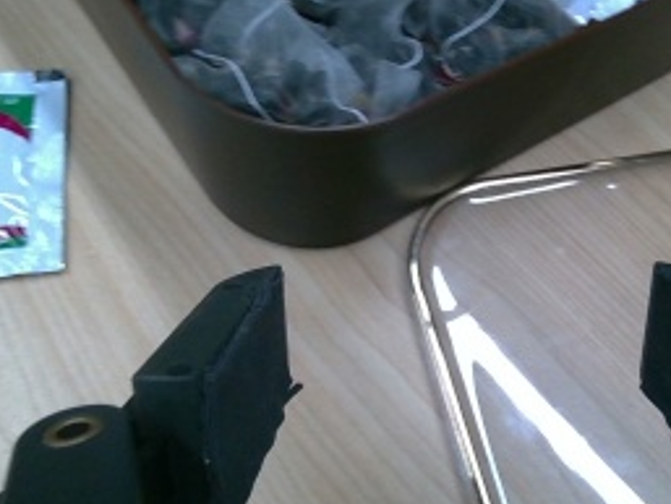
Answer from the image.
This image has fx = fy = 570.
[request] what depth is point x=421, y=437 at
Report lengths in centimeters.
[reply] 17.1 cm
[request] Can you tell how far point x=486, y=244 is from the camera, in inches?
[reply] 8.0 in
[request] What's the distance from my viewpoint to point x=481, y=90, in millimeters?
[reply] 162 mm
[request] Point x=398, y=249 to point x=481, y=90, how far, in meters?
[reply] 0.064 m
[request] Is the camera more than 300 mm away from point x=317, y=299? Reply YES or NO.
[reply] NO
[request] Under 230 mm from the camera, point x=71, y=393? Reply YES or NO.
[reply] YES
